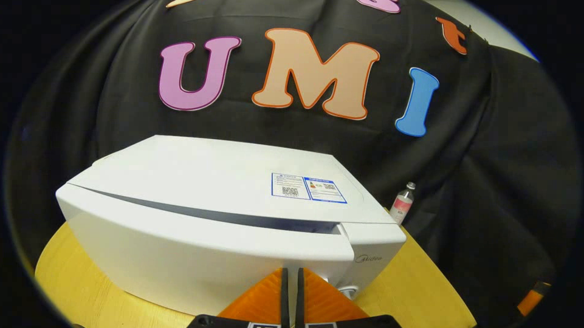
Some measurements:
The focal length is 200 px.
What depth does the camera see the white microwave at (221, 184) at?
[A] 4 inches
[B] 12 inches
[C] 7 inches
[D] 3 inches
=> [C]
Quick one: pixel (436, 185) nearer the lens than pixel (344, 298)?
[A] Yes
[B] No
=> [B]
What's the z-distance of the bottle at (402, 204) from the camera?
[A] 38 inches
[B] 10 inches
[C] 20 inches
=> [C]
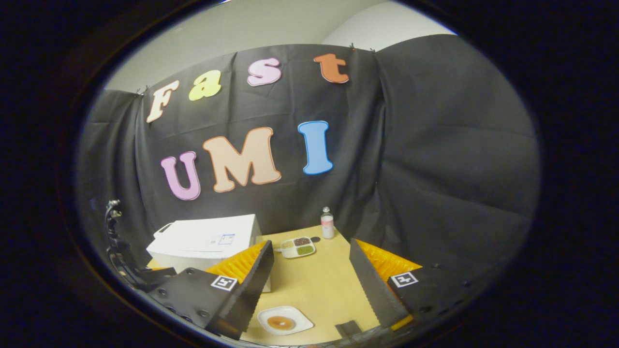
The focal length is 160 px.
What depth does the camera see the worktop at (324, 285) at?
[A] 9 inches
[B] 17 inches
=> [B]
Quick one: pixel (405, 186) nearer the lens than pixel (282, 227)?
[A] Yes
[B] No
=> [A]
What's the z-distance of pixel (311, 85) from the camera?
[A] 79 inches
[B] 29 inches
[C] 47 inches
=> [B]
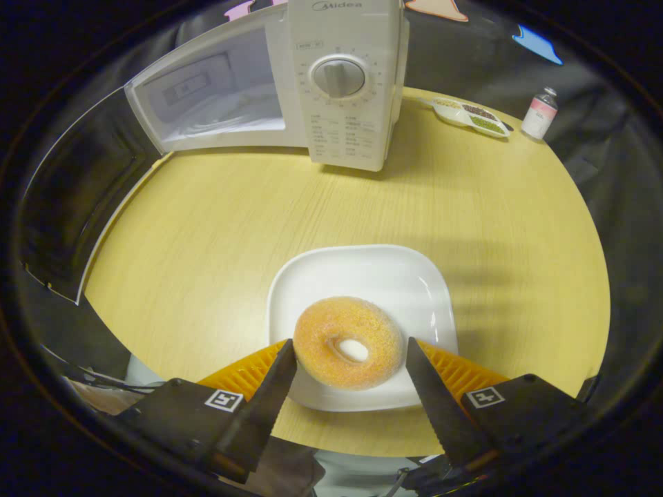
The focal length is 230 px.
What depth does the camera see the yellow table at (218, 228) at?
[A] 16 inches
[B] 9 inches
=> [B]
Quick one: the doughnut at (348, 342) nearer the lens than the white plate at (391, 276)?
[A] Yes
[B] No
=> [A]
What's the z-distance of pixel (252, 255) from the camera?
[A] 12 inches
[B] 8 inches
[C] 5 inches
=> [B]
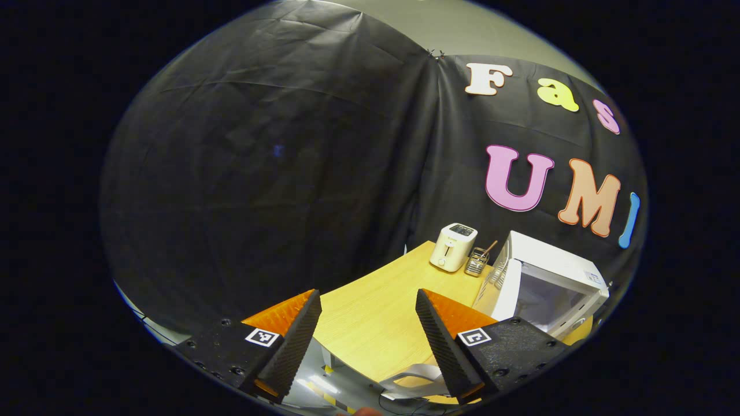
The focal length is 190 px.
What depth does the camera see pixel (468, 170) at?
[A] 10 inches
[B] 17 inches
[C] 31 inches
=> [C]
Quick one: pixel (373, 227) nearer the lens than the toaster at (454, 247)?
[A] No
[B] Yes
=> [A]
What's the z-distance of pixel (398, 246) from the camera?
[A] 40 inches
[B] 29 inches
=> [A]
